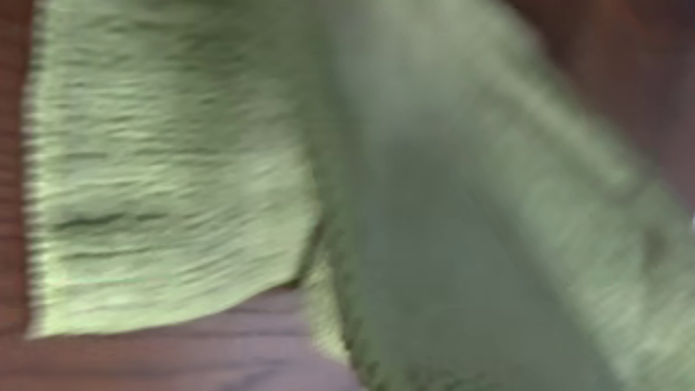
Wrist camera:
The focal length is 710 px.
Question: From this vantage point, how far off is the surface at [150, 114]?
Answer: 6.3 inches

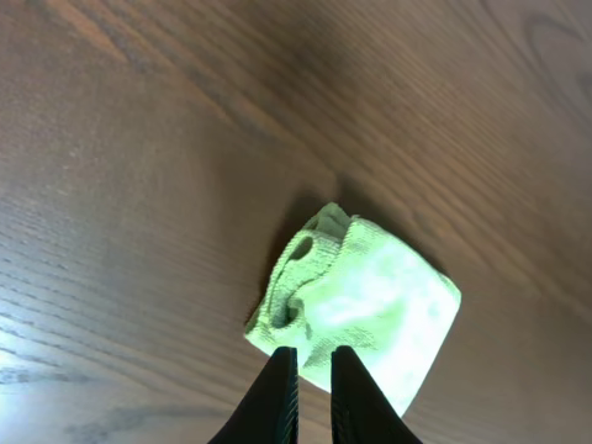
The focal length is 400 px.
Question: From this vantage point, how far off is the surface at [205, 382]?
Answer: 10.6 inches

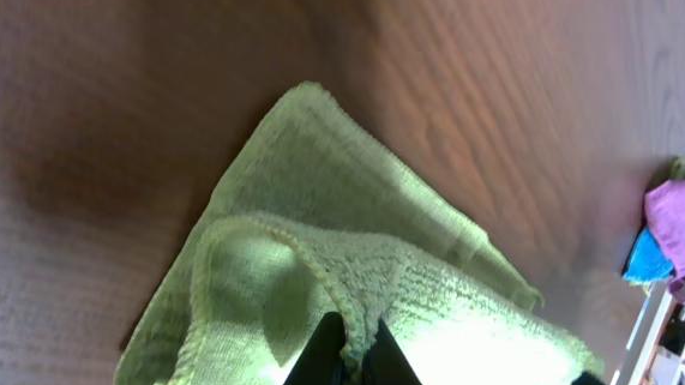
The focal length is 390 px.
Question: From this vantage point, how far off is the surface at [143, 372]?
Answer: 4.9 inches

